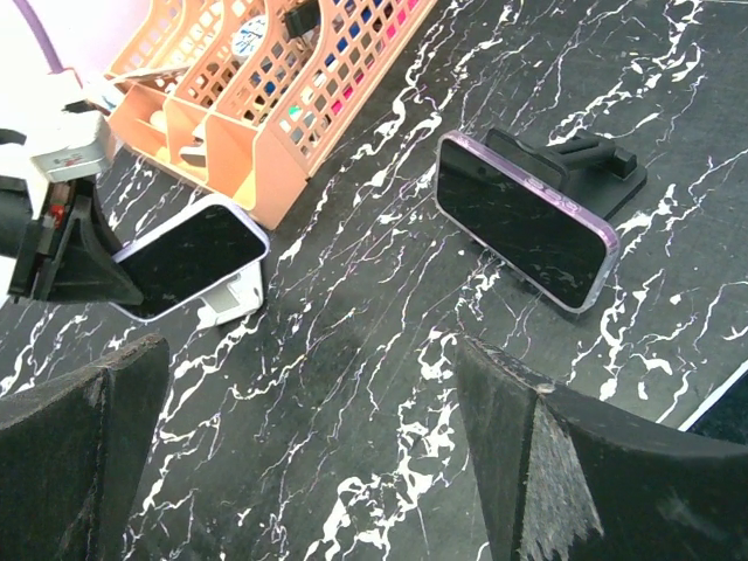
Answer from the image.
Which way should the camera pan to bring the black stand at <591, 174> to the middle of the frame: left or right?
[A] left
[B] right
[B]
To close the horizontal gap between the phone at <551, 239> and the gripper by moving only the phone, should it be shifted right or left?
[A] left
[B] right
[A]
